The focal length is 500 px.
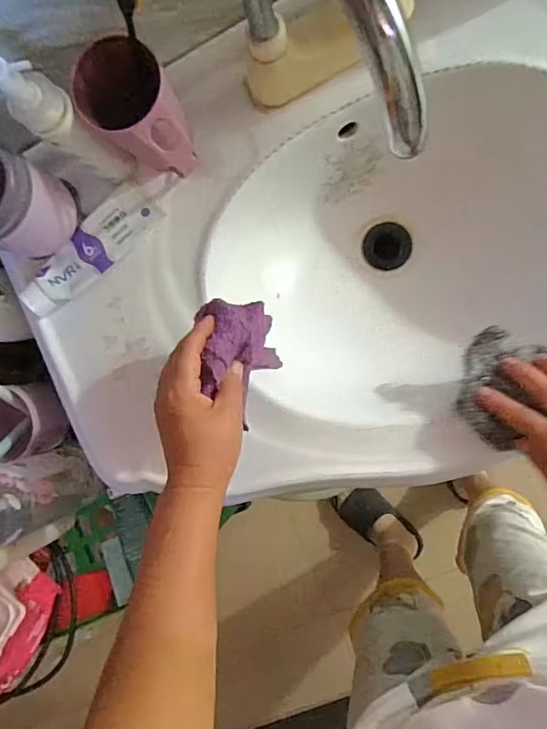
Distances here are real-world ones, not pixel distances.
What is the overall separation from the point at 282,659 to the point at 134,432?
0.89 m

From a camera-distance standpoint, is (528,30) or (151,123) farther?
(528,30)

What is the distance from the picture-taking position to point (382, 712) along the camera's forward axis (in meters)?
0.43

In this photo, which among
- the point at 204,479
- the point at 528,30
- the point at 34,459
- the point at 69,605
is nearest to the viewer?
the point at 204,479

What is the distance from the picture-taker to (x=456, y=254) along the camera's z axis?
0.60 meters

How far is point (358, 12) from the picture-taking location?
0.22 m

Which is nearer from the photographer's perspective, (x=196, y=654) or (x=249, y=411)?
(x=196, y=654)

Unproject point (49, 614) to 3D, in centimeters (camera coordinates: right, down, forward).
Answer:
(-27.9, 31.1, 62.6)

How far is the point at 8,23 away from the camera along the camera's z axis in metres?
0.39

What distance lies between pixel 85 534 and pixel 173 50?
1.883 feet

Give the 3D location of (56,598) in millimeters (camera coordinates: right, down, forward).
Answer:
(-273, 293, 631)

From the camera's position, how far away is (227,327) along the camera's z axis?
1.360 ft

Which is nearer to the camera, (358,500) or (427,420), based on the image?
(427,420)

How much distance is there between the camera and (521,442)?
44.2cm

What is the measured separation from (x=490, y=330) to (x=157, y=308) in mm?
329

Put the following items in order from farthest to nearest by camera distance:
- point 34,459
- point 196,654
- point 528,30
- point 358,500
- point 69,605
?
point 358,500
point 69,605
point 34,459
point 528,30
point 196,654

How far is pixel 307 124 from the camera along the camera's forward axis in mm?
489

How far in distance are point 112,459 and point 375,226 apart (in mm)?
414

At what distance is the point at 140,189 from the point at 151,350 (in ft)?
0.54

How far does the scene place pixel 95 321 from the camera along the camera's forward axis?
0.53 meters

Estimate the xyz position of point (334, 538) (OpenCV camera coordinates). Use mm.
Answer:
(148, 420, 1214)

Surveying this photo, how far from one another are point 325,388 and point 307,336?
7.6 centimetres

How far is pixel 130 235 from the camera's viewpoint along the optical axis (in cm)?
51.8
